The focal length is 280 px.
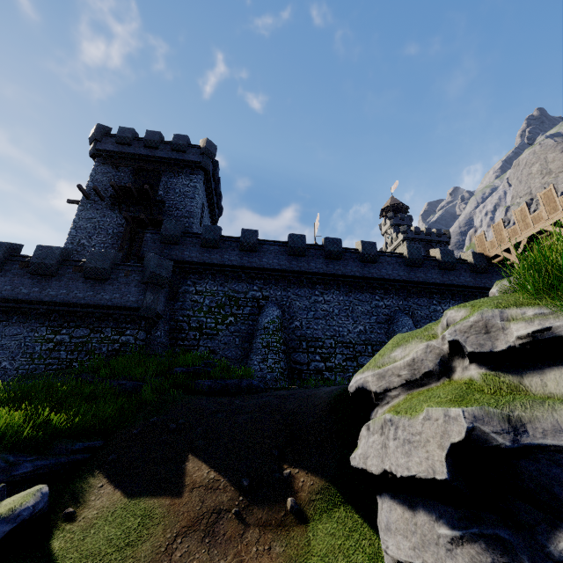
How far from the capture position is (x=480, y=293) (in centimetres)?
2408

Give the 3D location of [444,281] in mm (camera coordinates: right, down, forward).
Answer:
(13704, 37, 23641)

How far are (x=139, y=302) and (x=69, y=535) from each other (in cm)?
1254

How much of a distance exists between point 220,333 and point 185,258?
638 cm

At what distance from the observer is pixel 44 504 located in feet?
19.0

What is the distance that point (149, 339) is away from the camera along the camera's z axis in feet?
59.4

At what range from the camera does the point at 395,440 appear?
166 inches

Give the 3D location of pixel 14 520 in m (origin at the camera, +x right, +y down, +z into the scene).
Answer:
(-4.62, 4.13, 4.87)

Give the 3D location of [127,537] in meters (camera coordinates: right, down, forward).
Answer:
(-3.24, 5.42, 5.95)

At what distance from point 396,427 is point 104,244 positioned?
84.6 ft

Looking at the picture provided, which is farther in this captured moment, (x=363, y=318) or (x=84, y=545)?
(x=363, y=318)

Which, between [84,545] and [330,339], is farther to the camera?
[330,339]

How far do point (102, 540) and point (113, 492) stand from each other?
1.35 meters

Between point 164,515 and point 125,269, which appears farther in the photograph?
point 125,269

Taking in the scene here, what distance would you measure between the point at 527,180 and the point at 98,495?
10955cm

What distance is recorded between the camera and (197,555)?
18.9 feet

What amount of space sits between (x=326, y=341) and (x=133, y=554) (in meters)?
16.6

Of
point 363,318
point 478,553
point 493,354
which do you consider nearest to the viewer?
point 478,553

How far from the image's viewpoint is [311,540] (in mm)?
6371

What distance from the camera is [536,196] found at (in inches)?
3056

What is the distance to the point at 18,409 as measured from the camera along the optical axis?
8.86 meters

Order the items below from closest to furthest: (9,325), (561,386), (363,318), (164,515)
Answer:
(561,386)
(164,515)
(9,325)
(363,318)

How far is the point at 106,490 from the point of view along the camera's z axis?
7.14 m
